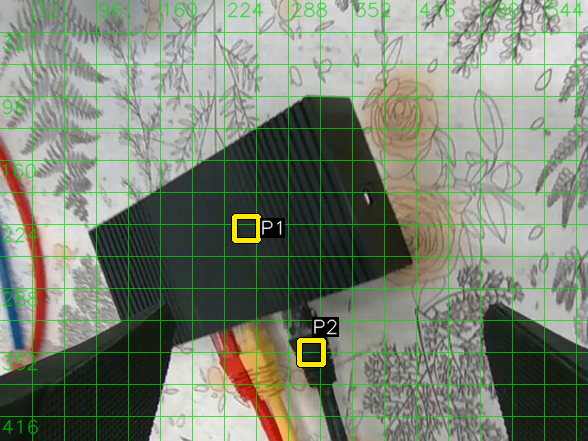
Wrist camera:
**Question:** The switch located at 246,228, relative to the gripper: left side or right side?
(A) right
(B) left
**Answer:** B

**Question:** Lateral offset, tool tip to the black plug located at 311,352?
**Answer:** Left 0.8 cm

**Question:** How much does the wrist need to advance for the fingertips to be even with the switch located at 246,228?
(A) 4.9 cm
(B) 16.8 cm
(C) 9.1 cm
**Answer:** A

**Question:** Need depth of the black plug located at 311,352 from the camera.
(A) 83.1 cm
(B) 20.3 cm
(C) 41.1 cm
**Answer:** B

